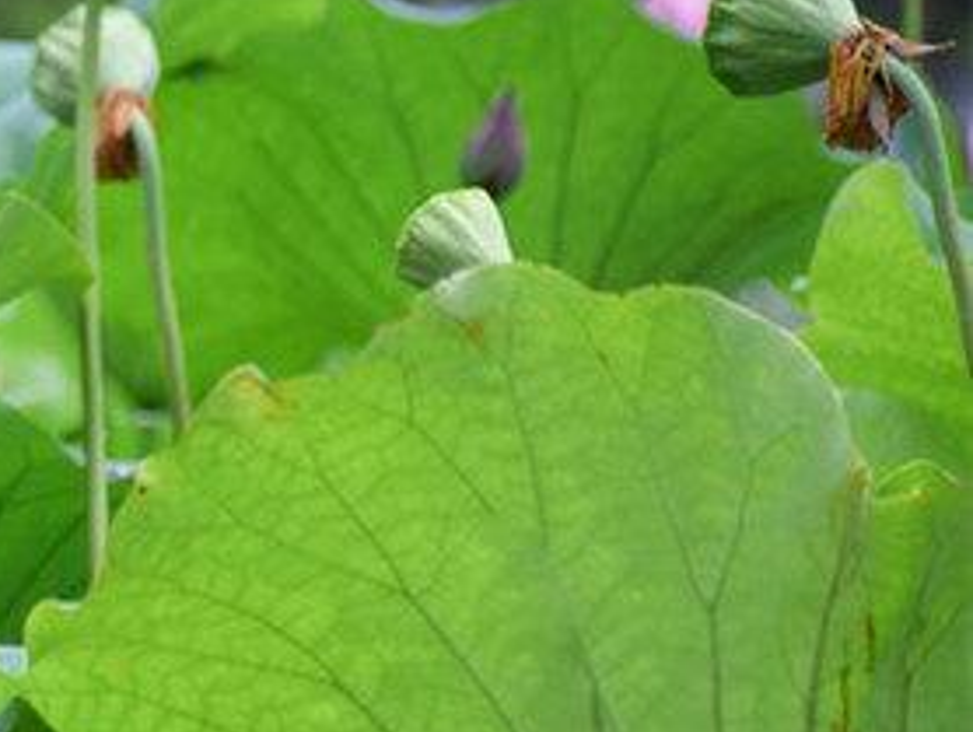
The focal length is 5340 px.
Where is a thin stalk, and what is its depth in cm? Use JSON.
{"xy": [92, 281], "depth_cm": 192.5}
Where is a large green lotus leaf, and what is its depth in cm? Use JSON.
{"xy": [400, 138], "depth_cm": 259.1}
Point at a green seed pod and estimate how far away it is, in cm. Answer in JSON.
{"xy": [778, 19], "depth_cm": 182.2}
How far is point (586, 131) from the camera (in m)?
2.569
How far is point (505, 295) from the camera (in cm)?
163.6
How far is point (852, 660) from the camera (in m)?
1.651
